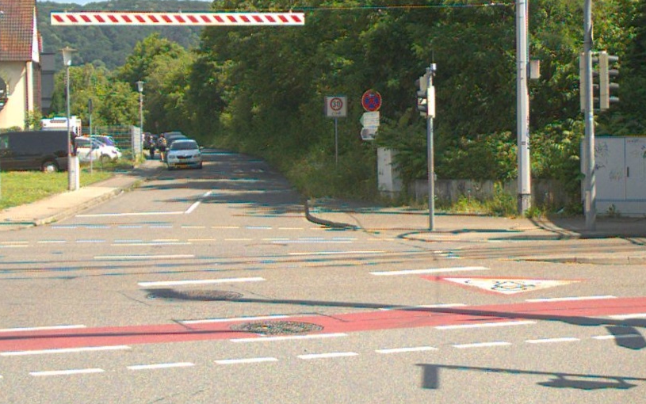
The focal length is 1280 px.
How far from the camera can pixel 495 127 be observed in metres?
32.4

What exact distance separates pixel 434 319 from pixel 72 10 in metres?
17.0

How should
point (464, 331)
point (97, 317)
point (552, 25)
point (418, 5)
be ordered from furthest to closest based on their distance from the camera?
point (418, 5) > point (552, 25) > point (97, 317) > point (464, 331)

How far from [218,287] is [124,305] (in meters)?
1.81

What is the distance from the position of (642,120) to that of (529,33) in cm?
362

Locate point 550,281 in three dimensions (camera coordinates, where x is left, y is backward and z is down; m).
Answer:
(-2.74, -15.37, 0.92)

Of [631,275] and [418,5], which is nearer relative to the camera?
[631,275]

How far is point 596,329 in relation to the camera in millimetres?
11819

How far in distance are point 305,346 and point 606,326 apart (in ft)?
10.4

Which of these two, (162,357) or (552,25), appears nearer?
(162,357)

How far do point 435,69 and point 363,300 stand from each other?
20529 mm

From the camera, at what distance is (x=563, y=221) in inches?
1100

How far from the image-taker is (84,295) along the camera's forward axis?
46.4 ft

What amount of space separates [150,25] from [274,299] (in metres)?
14.9

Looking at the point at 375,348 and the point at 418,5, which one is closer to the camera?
the point at 375,348

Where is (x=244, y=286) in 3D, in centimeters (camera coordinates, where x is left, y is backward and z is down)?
(90, -1486, 93)

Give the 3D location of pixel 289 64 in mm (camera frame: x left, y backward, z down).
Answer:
(1399, -53740, -5494)

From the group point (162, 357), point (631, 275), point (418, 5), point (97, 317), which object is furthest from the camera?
point (418, 5)

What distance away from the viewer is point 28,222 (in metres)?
29.3

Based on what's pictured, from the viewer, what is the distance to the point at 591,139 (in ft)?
84.7

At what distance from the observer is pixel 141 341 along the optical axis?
1090 centimetres

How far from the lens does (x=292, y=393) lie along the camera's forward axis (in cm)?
861

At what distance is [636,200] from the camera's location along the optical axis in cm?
2865
